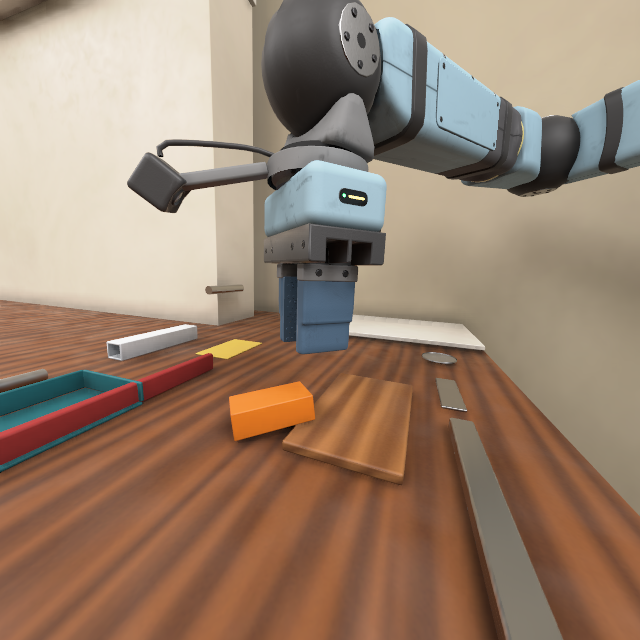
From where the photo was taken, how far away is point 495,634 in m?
0.094

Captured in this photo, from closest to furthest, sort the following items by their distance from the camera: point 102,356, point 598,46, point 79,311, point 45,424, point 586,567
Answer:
point 586,567
point 45,424
point 102,356
point 598,46
point 79,311

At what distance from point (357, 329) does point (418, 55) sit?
39.7cm

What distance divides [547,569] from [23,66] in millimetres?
1191

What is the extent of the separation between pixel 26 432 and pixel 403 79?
1.092 feet

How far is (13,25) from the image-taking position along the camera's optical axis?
63.0 centimetres

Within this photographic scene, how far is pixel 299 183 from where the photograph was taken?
5.97 inches

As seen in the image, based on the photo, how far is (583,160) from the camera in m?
0.348

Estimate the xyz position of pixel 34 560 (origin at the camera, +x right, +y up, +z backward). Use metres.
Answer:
(-0.118, -0.099, -0.111)

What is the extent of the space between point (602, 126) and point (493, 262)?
0.957ft

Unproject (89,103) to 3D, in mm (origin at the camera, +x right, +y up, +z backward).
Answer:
(-507, 477, -593)

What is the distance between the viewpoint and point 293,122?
176mm

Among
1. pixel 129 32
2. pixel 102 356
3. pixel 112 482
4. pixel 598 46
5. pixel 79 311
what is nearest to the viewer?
pixel 112 482

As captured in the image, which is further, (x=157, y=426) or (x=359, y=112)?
(x=157, y=426)

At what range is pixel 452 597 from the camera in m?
0.104

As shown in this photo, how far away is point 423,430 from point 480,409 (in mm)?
78

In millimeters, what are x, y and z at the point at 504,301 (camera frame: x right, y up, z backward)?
(409, 41, -598)

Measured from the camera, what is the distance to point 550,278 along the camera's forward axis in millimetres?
565

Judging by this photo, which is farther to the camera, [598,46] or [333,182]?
[598,46]

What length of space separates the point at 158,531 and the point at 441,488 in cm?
14.9

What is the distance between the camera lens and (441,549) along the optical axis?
0.122 metres

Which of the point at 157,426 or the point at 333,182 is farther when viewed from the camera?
the point at 157,426

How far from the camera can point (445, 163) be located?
0.278 m
